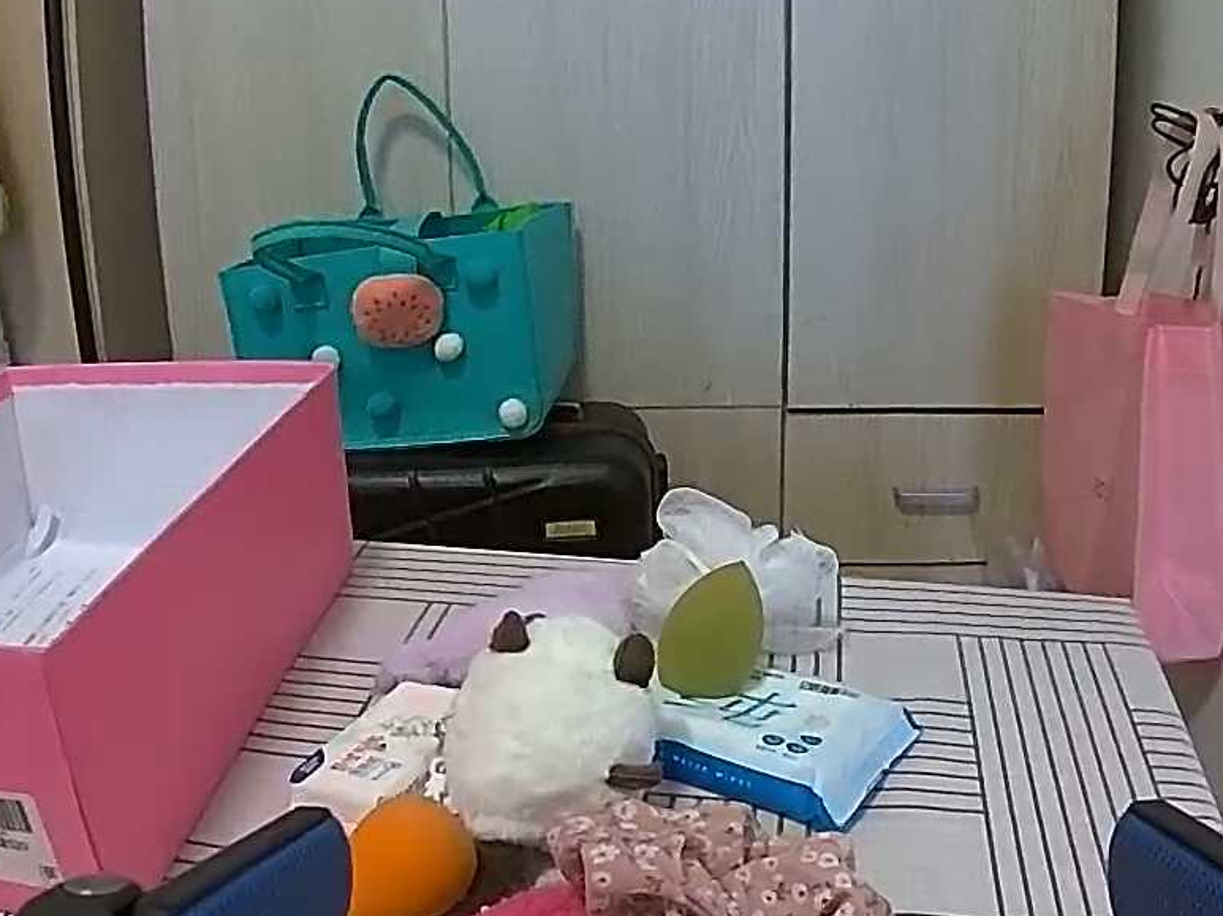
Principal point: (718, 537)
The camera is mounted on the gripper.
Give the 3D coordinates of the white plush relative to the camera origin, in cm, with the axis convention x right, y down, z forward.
[-5.7, 5.3, 37.5]
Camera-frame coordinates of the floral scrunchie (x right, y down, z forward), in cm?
[0.7, 9.7, 31.3]
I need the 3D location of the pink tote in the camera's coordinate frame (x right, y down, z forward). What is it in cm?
[31.0, -7.5, 82.4]
